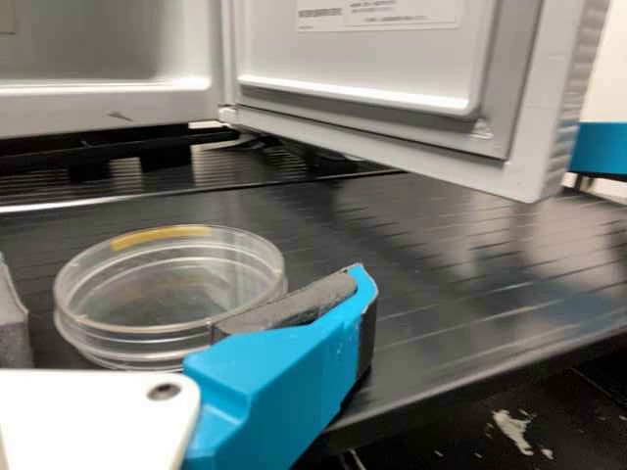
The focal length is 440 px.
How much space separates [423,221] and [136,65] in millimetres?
444

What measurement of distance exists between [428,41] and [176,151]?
30.7 centimetres

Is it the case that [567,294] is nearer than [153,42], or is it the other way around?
[567,294]

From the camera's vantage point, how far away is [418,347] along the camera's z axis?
17.7 centimetres

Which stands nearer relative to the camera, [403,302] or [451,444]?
[403,302]

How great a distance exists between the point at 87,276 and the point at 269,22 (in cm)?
29.4

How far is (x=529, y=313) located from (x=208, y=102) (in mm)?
397

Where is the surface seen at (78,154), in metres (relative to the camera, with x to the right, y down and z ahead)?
(-0.205, -0.069, 0.393)

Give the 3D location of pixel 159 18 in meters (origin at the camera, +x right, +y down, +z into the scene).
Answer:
(-0.171, -0.242, 0.502)

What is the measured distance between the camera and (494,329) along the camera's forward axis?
0.621ft

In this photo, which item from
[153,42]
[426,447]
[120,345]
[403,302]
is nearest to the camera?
[120,345]

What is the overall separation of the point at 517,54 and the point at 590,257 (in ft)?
0.429

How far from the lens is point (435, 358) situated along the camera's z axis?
0.558 ft

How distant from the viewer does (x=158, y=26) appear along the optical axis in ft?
1.674

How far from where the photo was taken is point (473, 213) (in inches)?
13.09

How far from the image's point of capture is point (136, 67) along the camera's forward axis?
56.7 cm

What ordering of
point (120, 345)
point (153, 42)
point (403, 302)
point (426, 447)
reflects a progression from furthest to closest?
point (153, 42) > point (426, 447) > point (403, 302) > point (120, 345)

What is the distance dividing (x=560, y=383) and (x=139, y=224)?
35.3cm

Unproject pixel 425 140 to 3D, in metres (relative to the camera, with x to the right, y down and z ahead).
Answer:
(0.070, -0.055, 0.268)

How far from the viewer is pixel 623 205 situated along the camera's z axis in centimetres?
36.4

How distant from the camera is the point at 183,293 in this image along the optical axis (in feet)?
0.673

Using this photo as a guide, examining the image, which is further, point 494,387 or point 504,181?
point 504,181

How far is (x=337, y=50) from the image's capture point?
33.0cm
